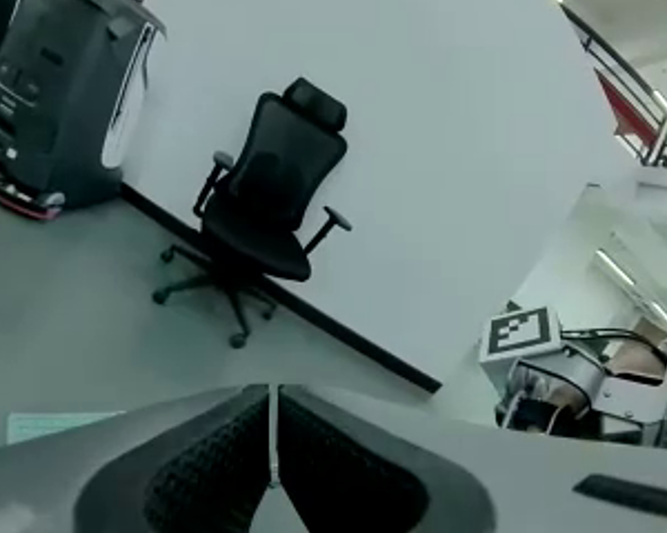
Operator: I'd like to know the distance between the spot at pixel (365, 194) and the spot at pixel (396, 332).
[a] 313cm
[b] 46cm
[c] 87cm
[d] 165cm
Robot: c
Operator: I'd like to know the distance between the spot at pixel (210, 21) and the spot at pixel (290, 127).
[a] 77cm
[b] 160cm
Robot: a
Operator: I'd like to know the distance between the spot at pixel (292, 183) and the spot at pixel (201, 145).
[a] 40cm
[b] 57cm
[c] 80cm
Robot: b
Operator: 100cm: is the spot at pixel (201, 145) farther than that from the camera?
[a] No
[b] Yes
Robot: b
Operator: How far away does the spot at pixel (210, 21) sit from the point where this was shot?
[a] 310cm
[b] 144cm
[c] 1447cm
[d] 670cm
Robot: b
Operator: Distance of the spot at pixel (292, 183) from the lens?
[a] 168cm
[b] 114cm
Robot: a
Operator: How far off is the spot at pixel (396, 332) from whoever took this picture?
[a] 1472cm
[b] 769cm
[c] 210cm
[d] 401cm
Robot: c
